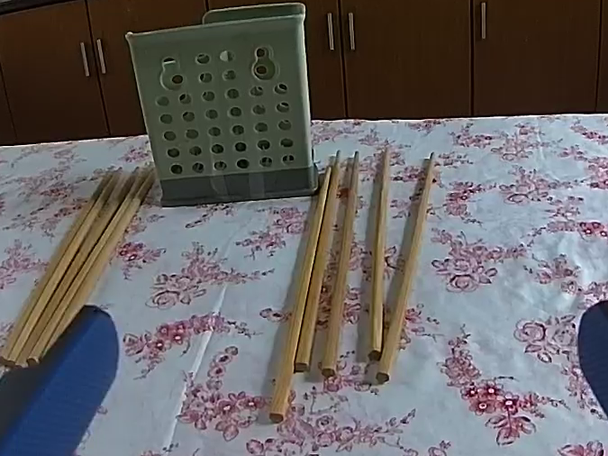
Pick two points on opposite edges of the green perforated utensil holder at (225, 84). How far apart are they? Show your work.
True span ≈ 12.8 cm
Opposite edges: (143, 112), (308, 97)
Span in pixels = √((308 − 143)² + (112 − 97)²) = 166 px
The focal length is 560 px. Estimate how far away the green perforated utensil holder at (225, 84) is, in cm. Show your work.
Distance from the camera = focal length × true span / span in pixels = 560 × 12.8 / 166 = 43.2 cm
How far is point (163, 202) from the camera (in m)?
0.44
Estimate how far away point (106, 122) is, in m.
1.65
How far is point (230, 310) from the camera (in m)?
0.31
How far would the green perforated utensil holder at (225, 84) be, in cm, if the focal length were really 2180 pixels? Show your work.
Distance from the camera = focal length × true span / span in pixels = 2180 × 12.8 / 166 = 168.1 cm
